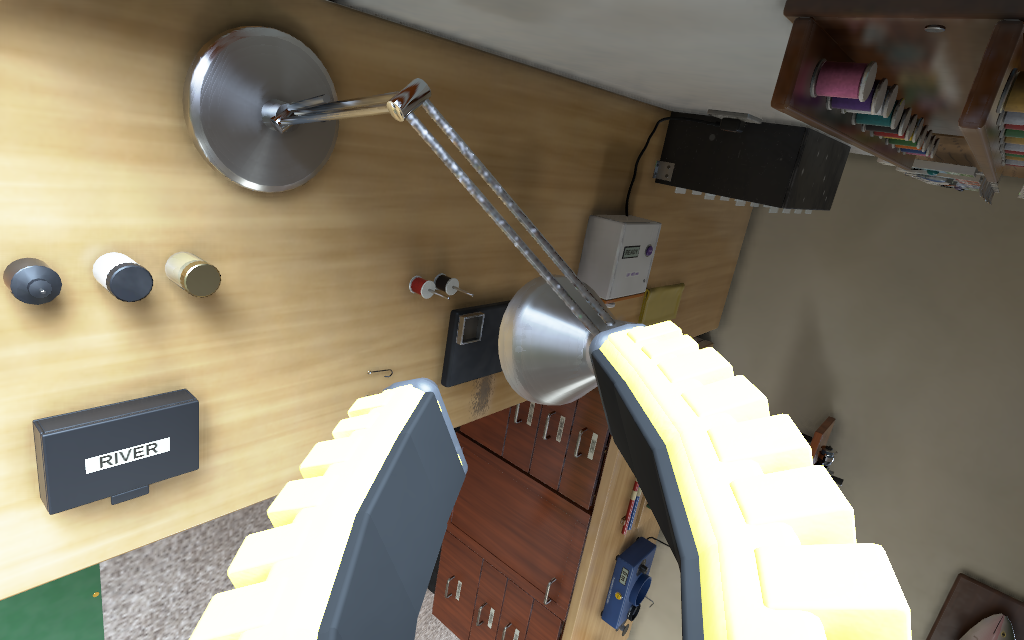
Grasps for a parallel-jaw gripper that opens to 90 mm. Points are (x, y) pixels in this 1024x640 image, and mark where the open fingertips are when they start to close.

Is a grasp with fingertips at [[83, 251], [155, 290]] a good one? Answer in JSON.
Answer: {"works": true}

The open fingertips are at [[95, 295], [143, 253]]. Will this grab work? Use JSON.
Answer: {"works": true}

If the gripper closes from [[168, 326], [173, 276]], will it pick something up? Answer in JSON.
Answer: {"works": false, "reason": "finger_hits_object"}

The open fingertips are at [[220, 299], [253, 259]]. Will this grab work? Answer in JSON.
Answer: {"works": false, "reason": "misses"}

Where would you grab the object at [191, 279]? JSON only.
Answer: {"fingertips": [[171, 294], [207, 251]]}

